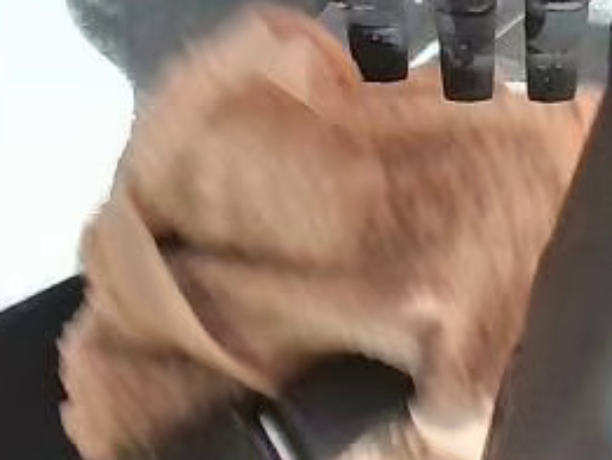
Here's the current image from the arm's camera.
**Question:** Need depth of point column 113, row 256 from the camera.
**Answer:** Approx. 18.6 centimetres.

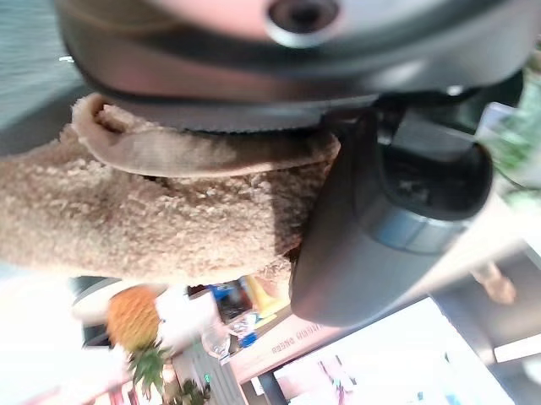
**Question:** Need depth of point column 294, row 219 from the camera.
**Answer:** Approx. 7.8 centimetres.

